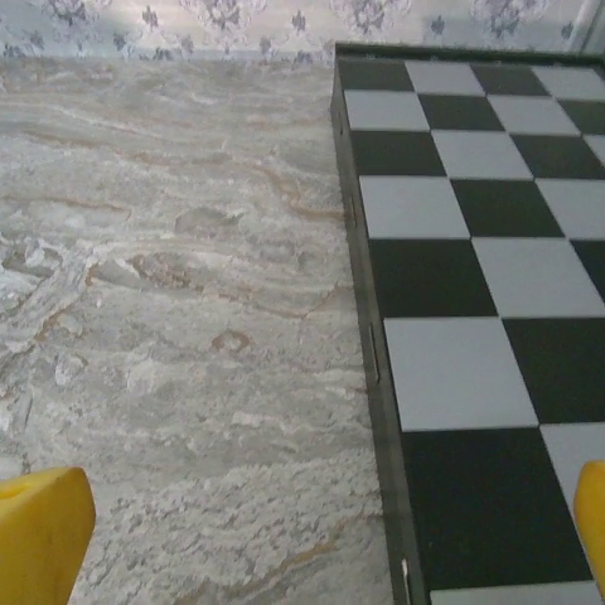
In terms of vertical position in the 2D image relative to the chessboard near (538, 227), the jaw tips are further down.
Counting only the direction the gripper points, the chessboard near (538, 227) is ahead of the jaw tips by 4.8in.
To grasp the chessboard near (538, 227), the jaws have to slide right.
